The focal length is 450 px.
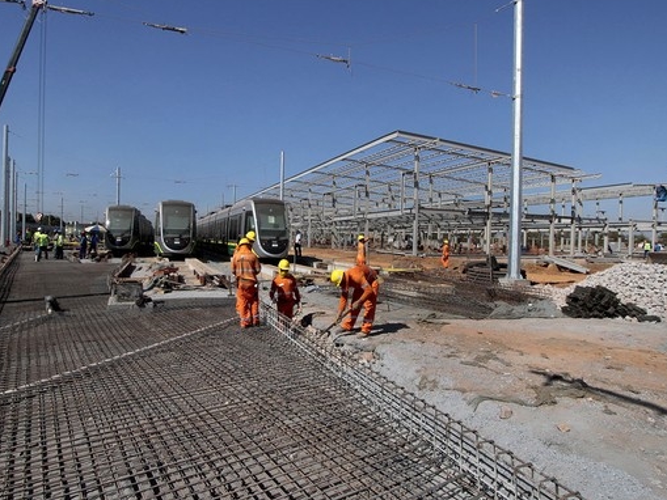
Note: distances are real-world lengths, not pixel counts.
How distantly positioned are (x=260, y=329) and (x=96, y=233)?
735 inches

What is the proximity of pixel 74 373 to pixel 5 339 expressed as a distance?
7.27ft

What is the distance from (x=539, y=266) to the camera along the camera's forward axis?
72.9 feet

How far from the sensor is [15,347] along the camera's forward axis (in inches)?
222

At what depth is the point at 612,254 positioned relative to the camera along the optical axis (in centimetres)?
3034

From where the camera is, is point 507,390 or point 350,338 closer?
point 507,390

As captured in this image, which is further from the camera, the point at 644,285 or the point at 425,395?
the point at 644,285

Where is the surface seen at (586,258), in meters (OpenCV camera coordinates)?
(14.43, 0.47, 26.54)

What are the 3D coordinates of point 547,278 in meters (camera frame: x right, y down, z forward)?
(7.86, 1.03, 17.09)

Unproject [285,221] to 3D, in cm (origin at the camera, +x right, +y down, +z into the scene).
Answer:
(-198, -115, 1839)

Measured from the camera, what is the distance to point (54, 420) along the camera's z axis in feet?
11.6

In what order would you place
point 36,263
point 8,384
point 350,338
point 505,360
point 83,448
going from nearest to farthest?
point 83,448
point 8,384
point 505,360
point 350,338
point 36,263

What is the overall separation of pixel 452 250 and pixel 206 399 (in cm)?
3432

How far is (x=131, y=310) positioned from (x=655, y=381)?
26.1ft

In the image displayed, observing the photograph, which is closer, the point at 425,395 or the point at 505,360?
the point at 425,395

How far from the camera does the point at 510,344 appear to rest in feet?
22.4

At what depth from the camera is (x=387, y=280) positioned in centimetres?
1553

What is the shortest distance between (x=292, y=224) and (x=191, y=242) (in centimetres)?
2425

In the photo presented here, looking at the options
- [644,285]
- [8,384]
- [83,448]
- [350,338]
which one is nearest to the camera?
[83,448]

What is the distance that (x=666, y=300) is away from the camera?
1100cm

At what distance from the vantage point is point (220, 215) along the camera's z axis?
25.0m

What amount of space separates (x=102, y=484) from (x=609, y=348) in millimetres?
6800

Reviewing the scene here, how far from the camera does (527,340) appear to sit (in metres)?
7.17
